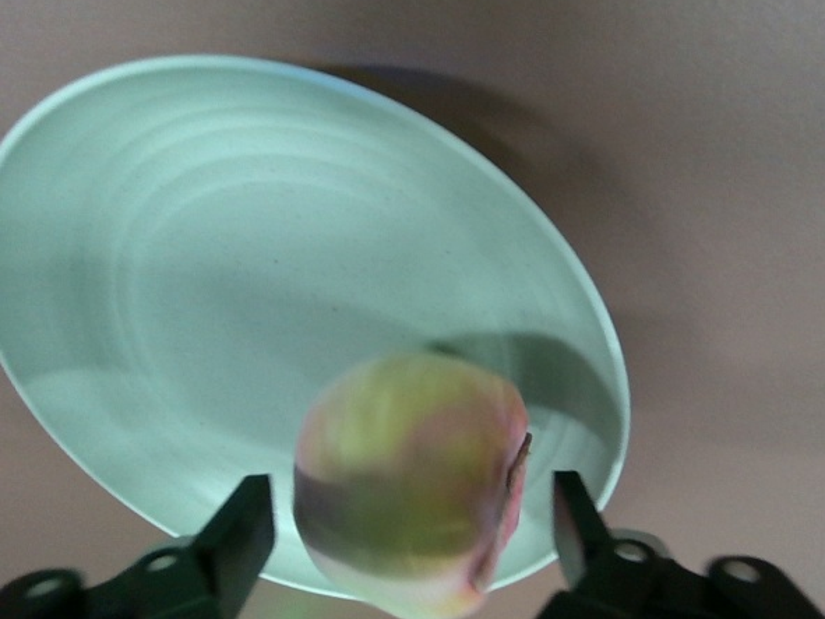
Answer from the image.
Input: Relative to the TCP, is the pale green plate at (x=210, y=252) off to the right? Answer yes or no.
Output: No
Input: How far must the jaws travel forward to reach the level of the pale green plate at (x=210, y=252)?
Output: Around 32 mm
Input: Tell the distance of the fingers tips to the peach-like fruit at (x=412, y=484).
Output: Around 34 mm
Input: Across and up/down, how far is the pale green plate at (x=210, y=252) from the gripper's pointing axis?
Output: Left by 72 mm and up by 77 mm
